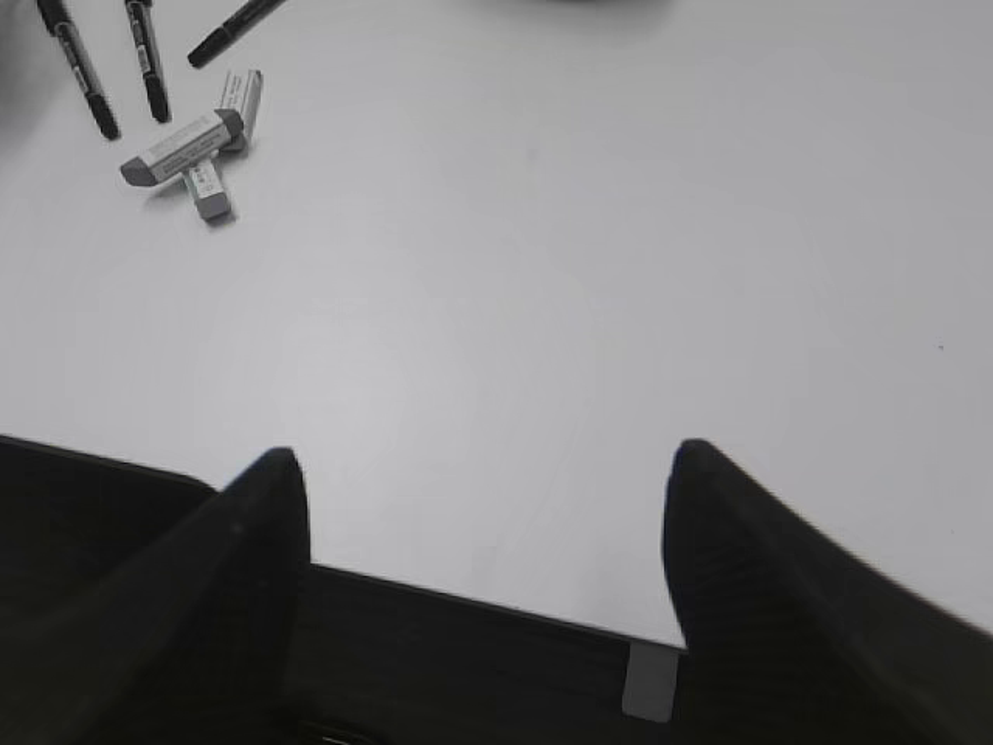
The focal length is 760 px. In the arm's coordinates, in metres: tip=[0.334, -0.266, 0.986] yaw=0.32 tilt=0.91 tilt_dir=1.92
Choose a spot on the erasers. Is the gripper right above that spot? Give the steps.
Erasers: pixel (185, 146)
Going straight down, the gripper lands at: (508, 699)
Offset right in the picture ≈ -0.156 m
Offset up in the picture ≈ 0.238 m
Picture right, in the arm's axes = (cos(yaw), sin(yaw)) = (cos(0.32), sin(0.32)) = (0.949, 0.315)
Picture up, in the arm's axes = (-sin(yaw), cos(yaw)) = (-0.315, 0.949)
Move = offset right × picture right + offset up × picture up = -0.156 × (0.949, 0.315) + 0.238 × (-0.315, 0.949) = (-0.223, 0.177) m
New position = tip + move = (0.334, -0.266) + (-0.223, 0.177) = (0.111, -0.089) m
Distance to move = √((-0.223)² + 0.177²) = 0.285 m
Lined up (within 0.02 m)? 0.285 ≥ 0.02, so no
